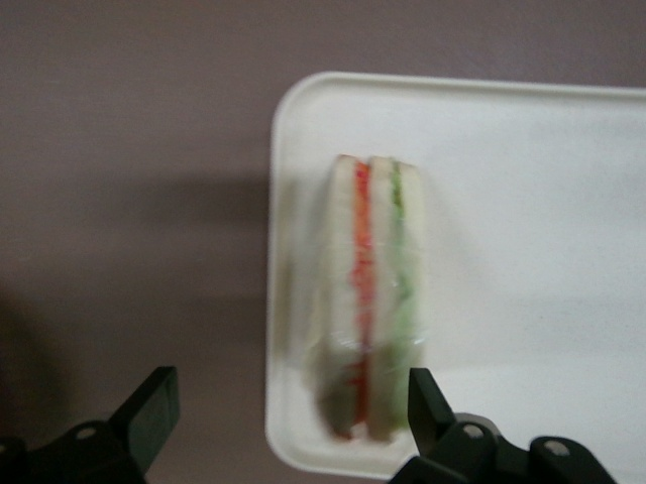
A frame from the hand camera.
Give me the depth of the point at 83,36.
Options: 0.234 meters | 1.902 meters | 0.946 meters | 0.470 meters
0.234 meters
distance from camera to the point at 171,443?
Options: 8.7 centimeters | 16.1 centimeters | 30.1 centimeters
30.1 centimeters
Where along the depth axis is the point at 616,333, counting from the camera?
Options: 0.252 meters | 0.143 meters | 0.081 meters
0.252 meters
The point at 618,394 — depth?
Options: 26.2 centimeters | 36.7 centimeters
26.2 centimeters
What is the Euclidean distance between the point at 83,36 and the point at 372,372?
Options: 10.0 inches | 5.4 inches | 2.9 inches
10.0 inches
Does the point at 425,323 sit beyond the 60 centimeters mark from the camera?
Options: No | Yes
No
